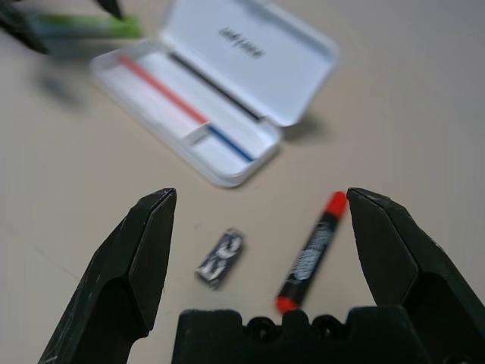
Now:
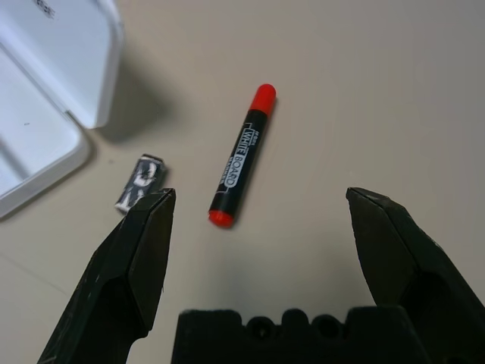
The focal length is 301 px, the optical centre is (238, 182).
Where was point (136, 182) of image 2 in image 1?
[218, 252]
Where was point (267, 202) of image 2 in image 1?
[328, 300]
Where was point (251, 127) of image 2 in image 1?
[324, 227]
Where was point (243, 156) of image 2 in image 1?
[315, 253]
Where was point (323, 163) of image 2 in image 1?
hidden
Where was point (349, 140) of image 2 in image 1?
hidden
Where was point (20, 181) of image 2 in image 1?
hidden
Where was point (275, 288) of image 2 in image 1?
out of view
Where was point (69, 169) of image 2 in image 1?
hidden
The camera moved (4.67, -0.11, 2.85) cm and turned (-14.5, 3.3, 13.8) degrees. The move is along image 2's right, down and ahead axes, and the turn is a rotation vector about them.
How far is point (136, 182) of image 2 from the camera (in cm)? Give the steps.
Same point in image 1: (218, 252)
Lens distortion: small
Corrected for the turn = (218, 252) rotated by (14.5, -3.3, -13.8) degrees = (209, 180)
Shift in x = 209 − 136 = 73 px
Pixels from centre = 209 − 238 = -29 px
Depth = (focal length × move right − pixels from centre × move ahead) ÷ shift = (301 × 4.67 − (-29) × 2.85) ÷ 73 = (1405.67 − (-82.65)) ÷ 73 = 1488.32 ÷ 73 = 20.4 cm
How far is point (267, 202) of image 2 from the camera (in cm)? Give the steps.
Same point in image 1: (328, 300)
Lens distortion: small
Corrected for the turn = (328, 300) rotated by (14.5, -3.3, -13.8) degrees = (320, 197)
Shift in x = 320 − 267 = 53 px
Pixels from centre = 320 − 238 = 82 px
Depth = (focal length × move right − pixels from centre × move ahead) ÷ shift = (301 × 4.67 − 82 × 2.85) ÷ 53 = (1405.67 − 233.7) ÷ 53 = 1171.97 ÷ 53 = 22.1 cm
